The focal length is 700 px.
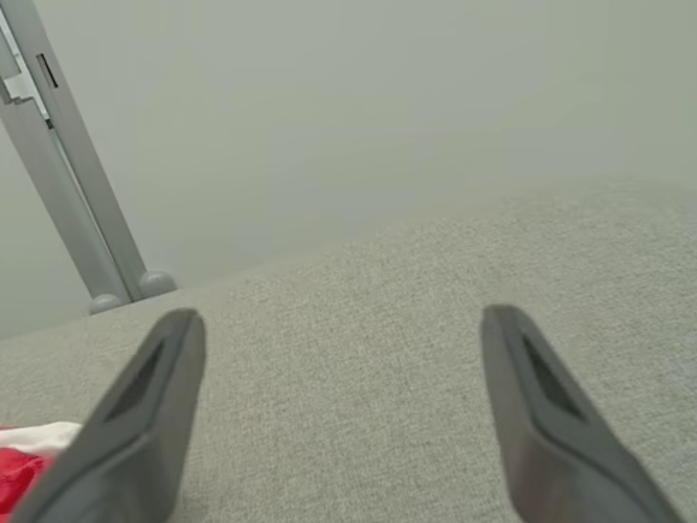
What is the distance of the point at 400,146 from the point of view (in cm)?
76.1

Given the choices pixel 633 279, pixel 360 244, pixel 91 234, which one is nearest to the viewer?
pixel 633 279

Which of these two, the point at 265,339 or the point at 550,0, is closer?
the point at 265,339

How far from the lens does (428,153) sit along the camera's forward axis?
2.529ft

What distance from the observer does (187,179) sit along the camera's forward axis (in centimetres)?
72.8

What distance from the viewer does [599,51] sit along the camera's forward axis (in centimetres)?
76.3

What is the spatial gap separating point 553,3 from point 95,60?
0.46 metres

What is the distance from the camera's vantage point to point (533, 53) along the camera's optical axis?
2.452ft

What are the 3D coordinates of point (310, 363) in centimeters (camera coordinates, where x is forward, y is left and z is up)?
(33.2, 1.7, -4.9)

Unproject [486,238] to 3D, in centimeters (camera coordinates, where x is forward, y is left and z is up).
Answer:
(41.0, -8.1, 1.3)

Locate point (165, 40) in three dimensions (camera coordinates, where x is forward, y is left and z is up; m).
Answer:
(0.667, 0.175, 0.212)

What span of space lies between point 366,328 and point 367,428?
0.07 m

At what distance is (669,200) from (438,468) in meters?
0.25

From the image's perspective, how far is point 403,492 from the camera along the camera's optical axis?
25.1 centimetres

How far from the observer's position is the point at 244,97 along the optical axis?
705 mm

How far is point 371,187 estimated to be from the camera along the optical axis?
77.5 centimetres

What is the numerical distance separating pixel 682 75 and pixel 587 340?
0.61 meters

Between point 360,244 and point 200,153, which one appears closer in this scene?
point 360,244

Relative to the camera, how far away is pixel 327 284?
0.40 m

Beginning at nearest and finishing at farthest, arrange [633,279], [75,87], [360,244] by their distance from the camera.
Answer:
1. [633,279]
2. [360,244]
3. [75,87]

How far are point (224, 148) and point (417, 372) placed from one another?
1.546 ft

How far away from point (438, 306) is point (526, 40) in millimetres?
485

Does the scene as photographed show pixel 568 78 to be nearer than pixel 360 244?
No
